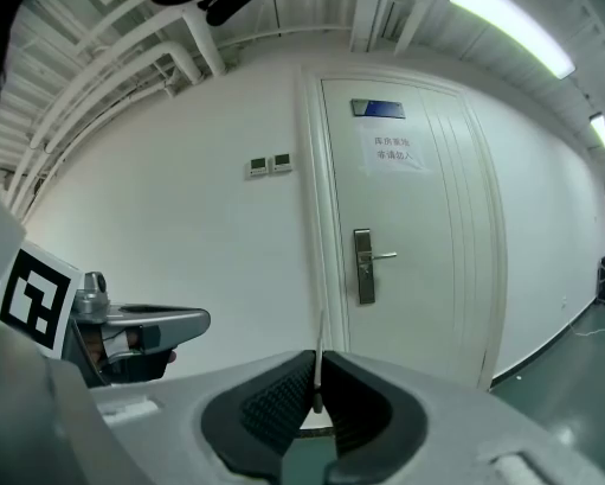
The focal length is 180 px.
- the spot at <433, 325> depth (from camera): 0.681 m
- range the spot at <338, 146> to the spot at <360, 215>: 0.336 m
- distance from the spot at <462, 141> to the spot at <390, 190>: 0.590 m
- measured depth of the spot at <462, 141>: 0.711 m
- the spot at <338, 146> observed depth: 0.769 m
